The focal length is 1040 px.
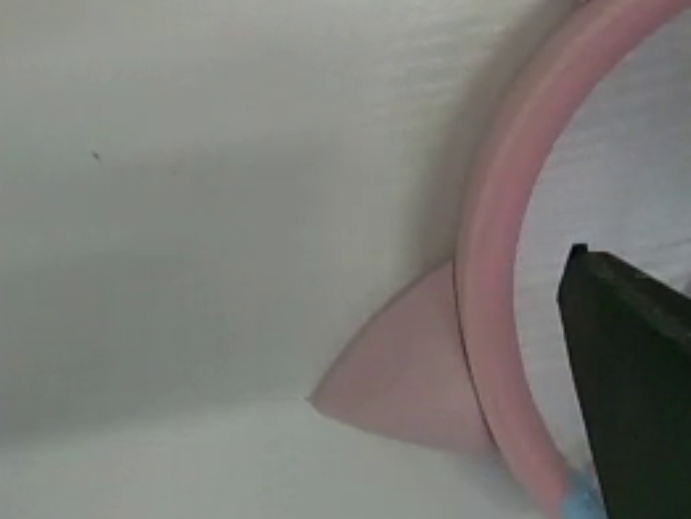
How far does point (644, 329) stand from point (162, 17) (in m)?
0.157

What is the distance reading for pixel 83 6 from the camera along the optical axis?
235 mm

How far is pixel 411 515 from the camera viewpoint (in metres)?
0.289

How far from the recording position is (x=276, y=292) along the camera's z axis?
26.4 centimetres

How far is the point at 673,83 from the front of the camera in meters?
0.258

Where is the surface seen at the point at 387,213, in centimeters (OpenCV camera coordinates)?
(1.0, -1.2, 26.0)

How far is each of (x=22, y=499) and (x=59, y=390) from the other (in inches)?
1.27

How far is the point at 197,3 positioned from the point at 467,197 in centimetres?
7.8

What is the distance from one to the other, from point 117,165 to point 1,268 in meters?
0.039

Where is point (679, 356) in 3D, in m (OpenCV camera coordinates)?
(0.033, 0.009, 0.106)

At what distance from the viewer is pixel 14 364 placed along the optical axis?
262mm

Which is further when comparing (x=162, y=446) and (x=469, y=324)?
(x=162, y=446)

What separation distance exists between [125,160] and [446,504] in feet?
0.415

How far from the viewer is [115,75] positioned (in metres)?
0.241

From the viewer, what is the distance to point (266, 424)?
275 mm

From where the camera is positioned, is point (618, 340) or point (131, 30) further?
point (131, 30)

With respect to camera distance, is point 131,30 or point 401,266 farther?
point 401,266

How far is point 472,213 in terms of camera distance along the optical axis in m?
0.242

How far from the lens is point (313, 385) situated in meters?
0.273

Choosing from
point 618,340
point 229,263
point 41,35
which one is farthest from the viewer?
point 229,263

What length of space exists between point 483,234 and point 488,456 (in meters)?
0.074

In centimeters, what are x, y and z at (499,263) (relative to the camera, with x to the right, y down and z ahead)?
(3.6, 0.1, 24.4)

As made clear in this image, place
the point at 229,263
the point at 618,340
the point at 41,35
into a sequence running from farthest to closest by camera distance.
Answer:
the point at 229,263, the point at 41,35, the point at 618,340
